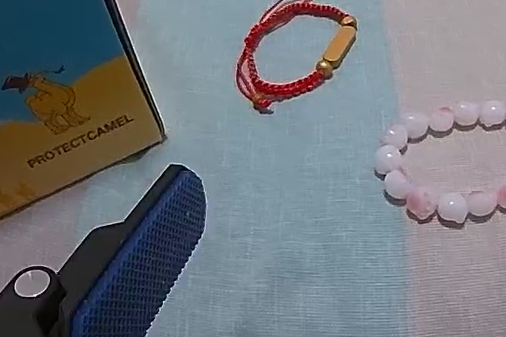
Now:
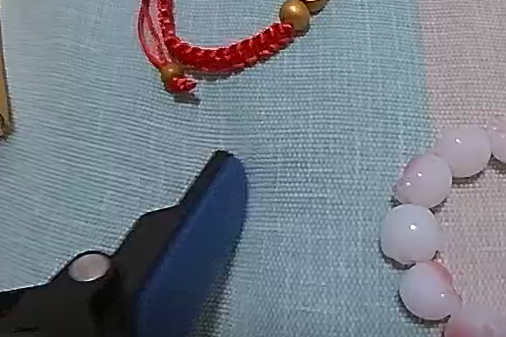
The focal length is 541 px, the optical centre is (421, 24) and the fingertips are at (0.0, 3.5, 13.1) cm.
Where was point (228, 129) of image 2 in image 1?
[293, 122]
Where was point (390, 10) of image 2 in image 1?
[375, 65]
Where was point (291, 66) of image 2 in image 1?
[324, 93]
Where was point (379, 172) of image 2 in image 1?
[374, 137]
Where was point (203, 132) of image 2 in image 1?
[279, 125]
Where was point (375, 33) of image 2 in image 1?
[368, 76]
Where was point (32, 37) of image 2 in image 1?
[172, 90]
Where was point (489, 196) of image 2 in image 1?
[430, 146]
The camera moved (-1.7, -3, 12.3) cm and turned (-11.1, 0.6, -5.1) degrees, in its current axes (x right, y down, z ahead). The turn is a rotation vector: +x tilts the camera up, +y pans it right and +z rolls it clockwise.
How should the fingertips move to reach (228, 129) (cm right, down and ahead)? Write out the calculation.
In image 1: (293, 122)
Lens distortion: significant, but it mostly cancels in the depth
Without the rotation = (293, 122) rotated by (11.1, -0.6, 5.1) degrees = (285, 5)
Disparity in y = 5 - 129 = -124 px
Pixels from centre = 5 - 24 = -19 px
Depth = (focal length * move down - pixels from centre * move ahead) / disparity = (541 * (-3) - (-19) * 12.3) / (-124) = (-1623 - (-233.7)) / (-124) = -1389.3 / (-124) = 11.2 cm
Right of the camera: about -4.2 cm
Down from the camera: about 2.3 cm
Offset = (right, down, depth) - fingertips = (-4.2, 2.3, 11.2) - (0.0, 3.5, 13.1) = (-4.2, -1.2, -1.9) cm
Between the fingers? maybe
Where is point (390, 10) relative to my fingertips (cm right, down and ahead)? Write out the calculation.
In image 1: (375, 65)
Lens distortion: small
Without the rotation = (375, 65) rotated by (11.1, -0.6, 5.1) degrees = (370, -45)
Disparity in y = -45 - 10 = -55 px
Pixels from centre = -45 - 24 = -69 px
Depth = (focal length * move down - pixels from centre * move ahead) / disparity = (541 * (-3) - (-69) * 12.3) / (-55) = (-1623 - (-848.7)) / (-55) = -774.3 / (-55) = 14.1 cm
Right of the camera = (x - centre x) * depth / focal length = (390 - 421) * 14.1 / 541 = -0.8 cm
Down from the camera = (y - centre y) * depth / focal length = (10 - 24) * 14.1 / 541 = -0.4 cm
Offset = (right, down, depth) - fingertips = (-0.8, -0.4, 14.1) - (0.0, 3.5, 13.1) = (-0.8, -3.9, 1.0) cm
Between the fingers? no
